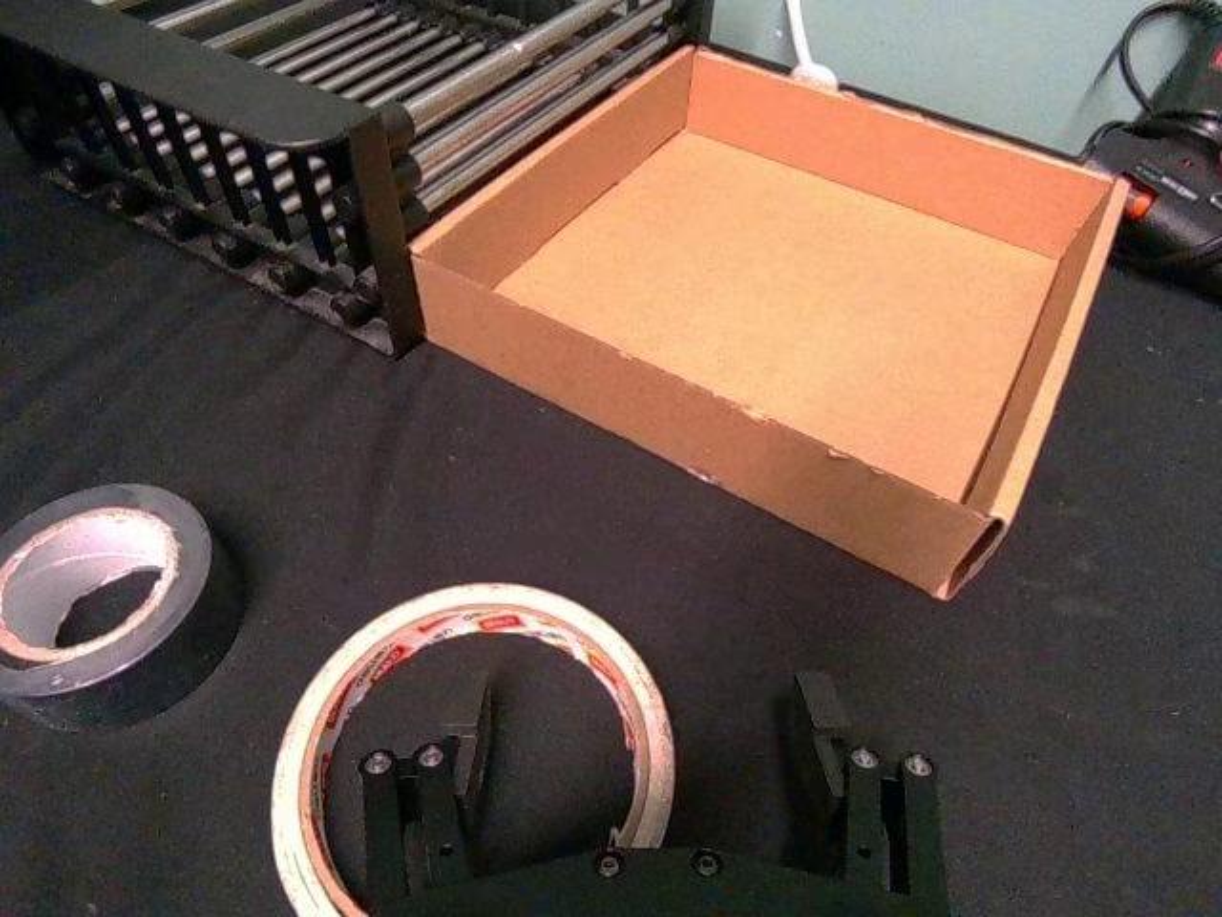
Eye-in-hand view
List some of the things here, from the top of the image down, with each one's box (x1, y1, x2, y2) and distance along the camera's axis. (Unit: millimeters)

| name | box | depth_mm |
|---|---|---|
| black metal roller rack | [0, 0, 699, 355] | 197 |
| white cable | [787, 0, 838, 90] | 408 |
| black power strip | [1083, 0, 1222, 298] | 299 |
| brown cardboard box | [411, 48, 1125, 598] | 292 |
| gray duct tape roll | [0, 485, 241, 730] | 199 |
| white masking tape roll | [271, 585, 676, 917] | 157 |

